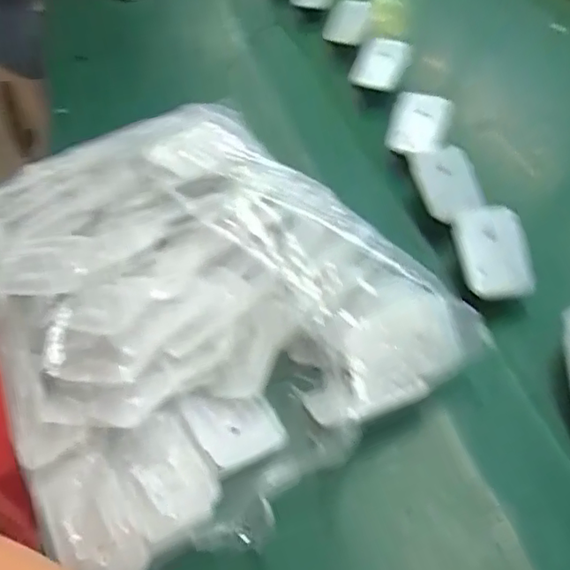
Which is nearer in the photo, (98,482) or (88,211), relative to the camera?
(98,482)

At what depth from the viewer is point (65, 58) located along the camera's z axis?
1.165 meters

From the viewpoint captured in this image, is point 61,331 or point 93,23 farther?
point 93,23

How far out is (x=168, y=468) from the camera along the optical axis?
31.5 cm

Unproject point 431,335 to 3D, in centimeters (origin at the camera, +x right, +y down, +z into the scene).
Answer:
(8.8, 3.1, 35.3)

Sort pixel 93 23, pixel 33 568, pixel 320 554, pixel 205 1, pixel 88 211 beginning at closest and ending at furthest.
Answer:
1. pixel 33 568
2. pixel 320 554
3. pixel 88 211
4. pixel 205 1
5. pixel 93 23

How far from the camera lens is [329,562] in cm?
30.7

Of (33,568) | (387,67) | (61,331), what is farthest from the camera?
(387,67)

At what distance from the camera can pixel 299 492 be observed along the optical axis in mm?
336

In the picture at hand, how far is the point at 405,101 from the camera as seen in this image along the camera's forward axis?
521 millimetres

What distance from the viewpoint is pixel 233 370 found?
364 millimetres

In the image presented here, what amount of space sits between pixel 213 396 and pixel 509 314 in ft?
0.716

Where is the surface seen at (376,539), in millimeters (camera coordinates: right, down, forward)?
(49, 137, 314)

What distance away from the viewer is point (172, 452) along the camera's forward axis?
1.052 ft

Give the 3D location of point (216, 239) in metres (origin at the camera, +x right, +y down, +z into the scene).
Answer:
(-0.044, -0.029, 0.379)

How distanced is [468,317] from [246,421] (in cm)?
14.7

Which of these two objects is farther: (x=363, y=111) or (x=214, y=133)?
(x=363, y=111)

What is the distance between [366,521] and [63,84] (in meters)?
1.192

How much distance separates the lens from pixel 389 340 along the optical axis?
35.4cm

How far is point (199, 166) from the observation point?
0.409 metres

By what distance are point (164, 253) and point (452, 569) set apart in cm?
24.8

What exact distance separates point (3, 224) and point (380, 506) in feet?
1.056

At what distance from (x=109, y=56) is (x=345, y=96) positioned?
2.347 feet
